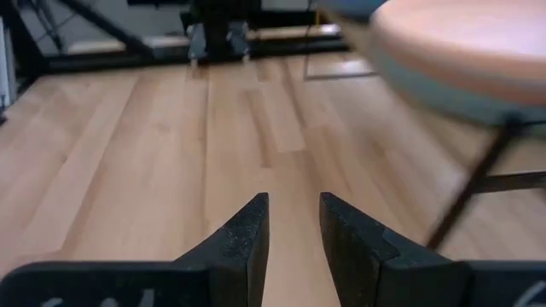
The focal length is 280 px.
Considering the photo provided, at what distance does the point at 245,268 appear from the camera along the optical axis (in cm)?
6.1

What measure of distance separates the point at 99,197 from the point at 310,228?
24.0 centimetres

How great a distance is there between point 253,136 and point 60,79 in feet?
1.381

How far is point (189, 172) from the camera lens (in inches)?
13.56

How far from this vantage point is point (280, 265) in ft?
0.856

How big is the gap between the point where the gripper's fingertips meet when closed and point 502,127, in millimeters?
99

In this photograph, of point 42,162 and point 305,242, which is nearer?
point 305,242

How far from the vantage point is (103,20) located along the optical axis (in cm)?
49.5

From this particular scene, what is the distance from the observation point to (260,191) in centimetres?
32.1

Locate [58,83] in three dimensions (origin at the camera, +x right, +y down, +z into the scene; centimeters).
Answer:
(-39.9, -13.3, 51.4)

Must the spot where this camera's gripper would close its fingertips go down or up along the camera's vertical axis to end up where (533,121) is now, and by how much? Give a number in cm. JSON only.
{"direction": "up", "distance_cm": 3.2}

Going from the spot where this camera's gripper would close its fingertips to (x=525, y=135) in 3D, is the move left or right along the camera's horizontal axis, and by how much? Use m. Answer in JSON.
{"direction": "right", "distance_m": 0.096}

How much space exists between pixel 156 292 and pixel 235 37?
24.42 inches

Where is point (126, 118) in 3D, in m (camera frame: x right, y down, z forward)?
(-0.225, -0.057, 0.429)

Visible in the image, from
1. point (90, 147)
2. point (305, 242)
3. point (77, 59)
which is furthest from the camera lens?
point (77, 59)

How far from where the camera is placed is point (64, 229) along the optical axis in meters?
0.284

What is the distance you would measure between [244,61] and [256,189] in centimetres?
34.2

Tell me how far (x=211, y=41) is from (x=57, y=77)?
12.05 inches

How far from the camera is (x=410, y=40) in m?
0.166

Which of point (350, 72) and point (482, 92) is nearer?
point (482, 92)

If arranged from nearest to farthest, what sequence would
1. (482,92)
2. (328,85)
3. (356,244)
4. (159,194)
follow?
(356,244) → (482,92) → (159,194) → (328,85)

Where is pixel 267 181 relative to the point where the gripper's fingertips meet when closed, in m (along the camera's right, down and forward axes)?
(-0.015, 0.013, 0.223)

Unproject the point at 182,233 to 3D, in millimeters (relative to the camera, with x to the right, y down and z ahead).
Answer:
(-91, 80, 283)

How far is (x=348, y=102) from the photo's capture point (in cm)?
45.5

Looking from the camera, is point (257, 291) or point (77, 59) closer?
point (257, 291)

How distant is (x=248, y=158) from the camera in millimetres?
361

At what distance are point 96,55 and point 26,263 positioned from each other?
1.516 ft
